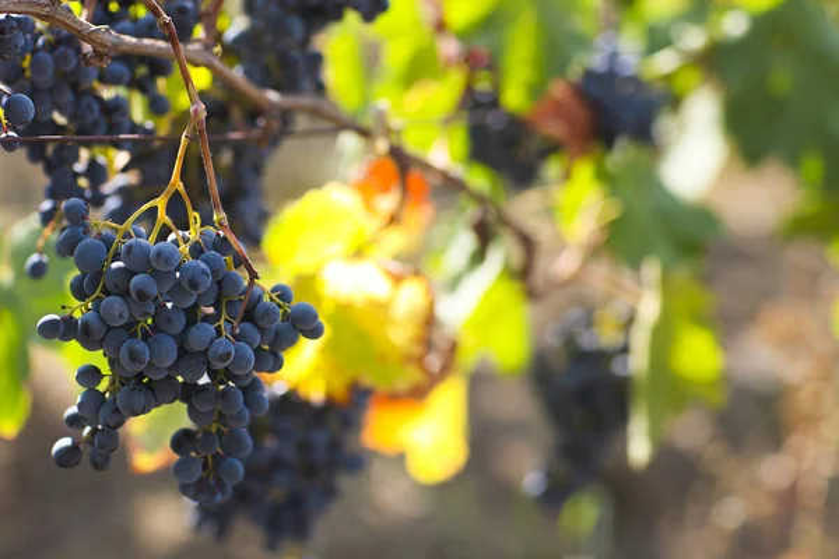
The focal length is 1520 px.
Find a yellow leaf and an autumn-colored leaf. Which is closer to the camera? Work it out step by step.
Yellow leaf: pixel (362, 330), depth ~ 91.8 cm
Autumn-colored leaf: pixel (422, 429), depth ~ 106.7 cm
Compare the depths: 91.8 < 106.7
Answer: yellow leaf
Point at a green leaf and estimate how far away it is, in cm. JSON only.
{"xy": [670, 355], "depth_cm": 113.0}
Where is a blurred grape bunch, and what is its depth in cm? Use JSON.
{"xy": [581, 398], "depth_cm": 122.2}
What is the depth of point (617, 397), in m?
1.210
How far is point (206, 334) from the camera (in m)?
0.663
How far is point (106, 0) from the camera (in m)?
0.743
